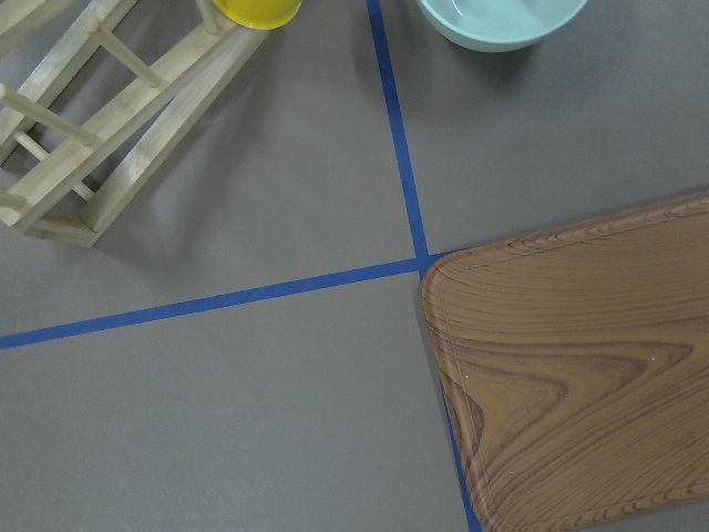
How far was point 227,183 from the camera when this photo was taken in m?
0.409

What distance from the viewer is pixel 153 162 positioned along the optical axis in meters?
0.399

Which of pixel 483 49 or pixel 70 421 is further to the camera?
pixel 70 421

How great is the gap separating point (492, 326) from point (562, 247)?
0.078m

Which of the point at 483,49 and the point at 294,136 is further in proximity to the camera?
the point at 294,136

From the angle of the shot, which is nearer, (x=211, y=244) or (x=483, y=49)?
(x=483, y=49)

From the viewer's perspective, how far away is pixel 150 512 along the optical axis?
40.1 cm

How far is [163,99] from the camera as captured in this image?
13.84 inches

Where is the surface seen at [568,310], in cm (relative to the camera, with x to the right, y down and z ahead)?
(15.8, 3.1, 38.0)

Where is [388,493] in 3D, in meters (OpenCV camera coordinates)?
(0.025, 0.171, 0.393)

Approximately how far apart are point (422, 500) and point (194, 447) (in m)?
0.181

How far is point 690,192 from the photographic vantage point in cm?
39.0

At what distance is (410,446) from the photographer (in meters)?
0.394

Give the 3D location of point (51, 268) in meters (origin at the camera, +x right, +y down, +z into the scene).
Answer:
(-0.244, 0.000, 0.413)

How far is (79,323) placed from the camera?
41.0cm

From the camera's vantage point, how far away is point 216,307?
0.406 m

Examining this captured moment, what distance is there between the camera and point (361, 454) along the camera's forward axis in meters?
0.395

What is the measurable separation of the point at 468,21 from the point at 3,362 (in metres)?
0.456

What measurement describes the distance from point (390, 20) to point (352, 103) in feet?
0.238

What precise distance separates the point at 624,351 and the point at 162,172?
37.9 centimetres

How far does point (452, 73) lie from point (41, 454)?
17.44 inches
